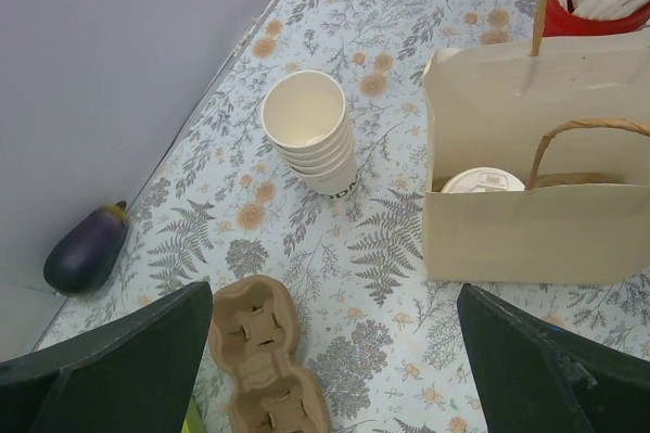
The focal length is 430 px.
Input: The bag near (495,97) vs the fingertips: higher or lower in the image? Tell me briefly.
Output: The bag near (495,97) is higher in the image.
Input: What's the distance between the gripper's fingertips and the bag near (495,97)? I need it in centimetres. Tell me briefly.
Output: The gap is 27 centimetres.
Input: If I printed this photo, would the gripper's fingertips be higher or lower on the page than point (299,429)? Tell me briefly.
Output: In the photo, the gripper's fingertips appear higher than point (299,429).
